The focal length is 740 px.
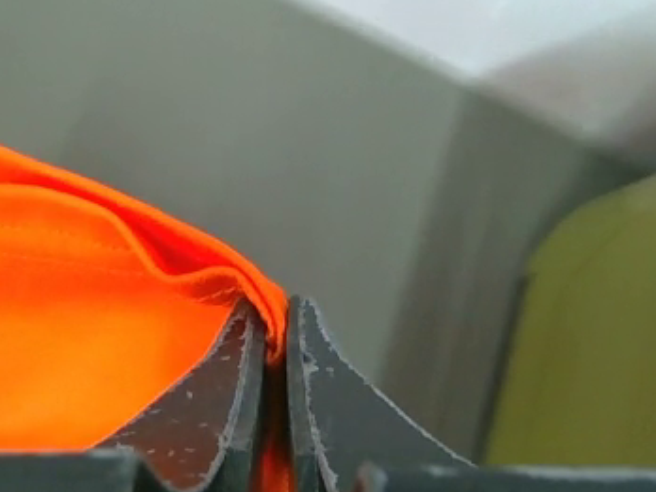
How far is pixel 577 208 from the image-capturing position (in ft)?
1.345

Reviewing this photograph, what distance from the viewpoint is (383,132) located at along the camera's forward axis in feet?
1.244

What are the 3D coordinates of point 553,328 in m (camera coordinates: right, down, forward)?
(0.100, 0.037, 0.334)

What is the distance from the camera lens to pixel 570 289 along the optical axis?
0.332 m

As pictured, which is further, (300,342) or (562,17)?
(562,17)

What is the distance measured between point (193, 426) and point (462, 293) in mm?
309

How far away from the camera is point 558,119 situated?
40.5 cm

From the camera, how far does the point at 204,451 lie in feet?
0.252

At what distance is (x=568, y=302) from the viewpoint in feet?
1.081

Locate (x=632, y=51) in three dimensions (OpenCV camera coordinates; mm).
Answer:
(136, -87, 332)

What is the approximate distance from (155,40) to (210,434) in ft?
0.981

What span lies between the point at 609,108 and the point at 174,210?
22.6cm

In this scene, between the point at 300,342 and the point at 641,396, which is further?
the point at 641,396

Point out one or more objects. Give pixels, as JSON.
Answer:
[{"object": "orange cloth", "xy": [34, 264]}]

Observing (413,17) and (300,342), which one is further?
(413,17)

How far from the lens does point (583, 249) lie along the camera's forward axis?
1.101ft

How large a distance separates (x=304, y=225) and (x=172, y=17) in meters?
0.119

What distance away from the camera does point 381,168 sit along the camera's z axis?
14.81 inches
